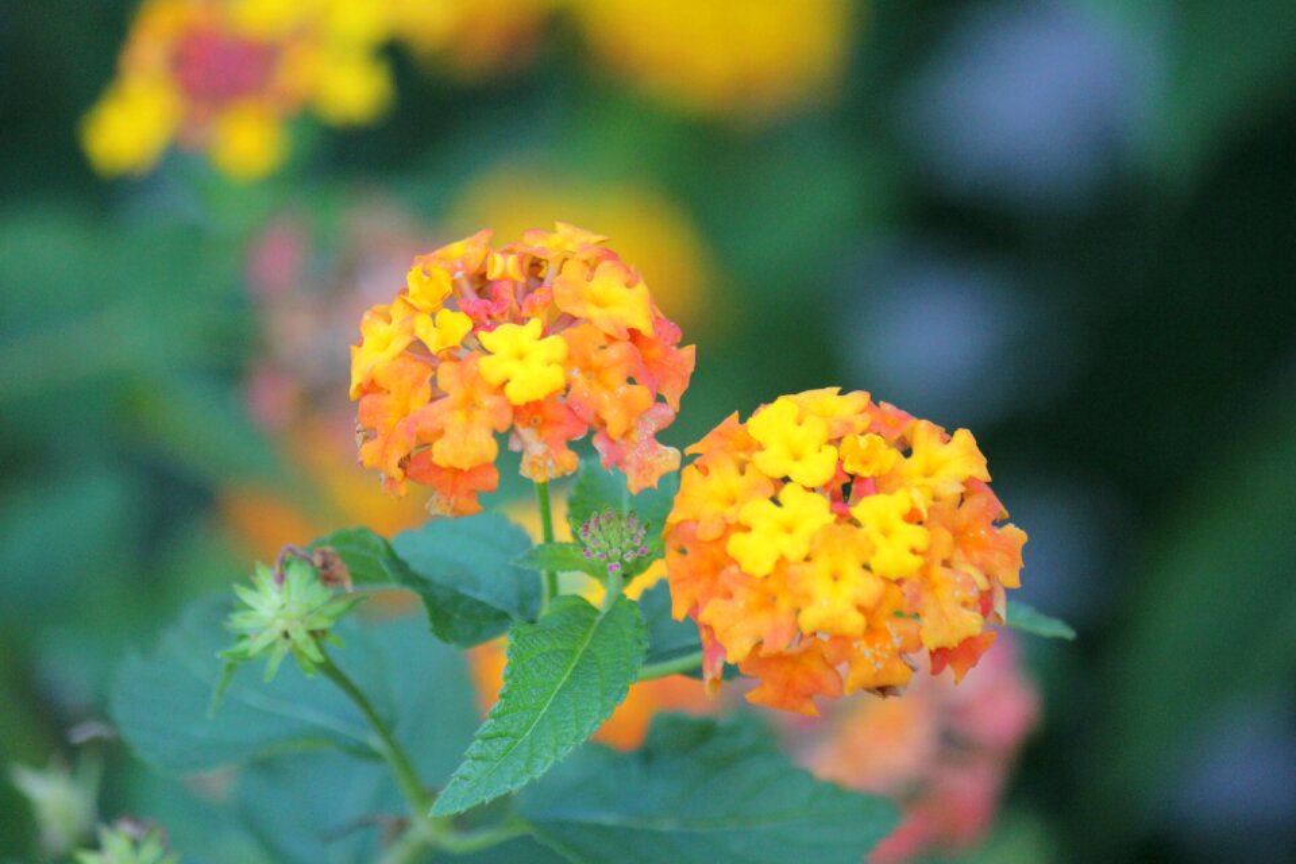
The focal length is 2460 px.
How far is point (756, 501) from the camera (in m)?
0.22
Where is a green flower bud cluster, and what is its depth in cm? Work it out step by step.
Position in the image: (289, 612)
Edges: (236, 663), (336, 562)
Apparent size = √((336 - 236)² + (663 - 562)²) = 142 px
Physical size ≈ 1.3 cm
Depth = focal length × physical size / apparent size = 2460 × 1.3 / 142 = 22.5 cm
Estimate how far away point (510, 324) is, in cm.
22.4
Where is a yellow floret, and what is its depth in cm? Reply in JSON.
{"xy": [778, 529], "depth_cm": 21.6}
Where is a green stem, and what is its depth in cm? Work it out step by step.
Position in the image: (385, 743)
Edges: (326, 654), (425, 818)
Apparent size = √((425 - 326)² + (818 - 654)²) = 192 px
Physical size ≈ 1.9 cm
Depth = focal length × physical size / apparent size = 2460 × 1.9 / 192 = 24.3 cm
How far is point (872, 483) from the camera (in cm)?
22.3
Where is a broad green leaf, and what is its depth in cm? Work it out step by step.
Position in the image: (289, 701)
Edges: (111, 701), (470, 693)
Apparent size = √((470 - 111)² + (701 - 693)²) = 359 px
Physical size ≈ 3.8 cm
Depth = focal length × physical size / apparent size = 2460 × 3.8 / 359 = 26.0 cm
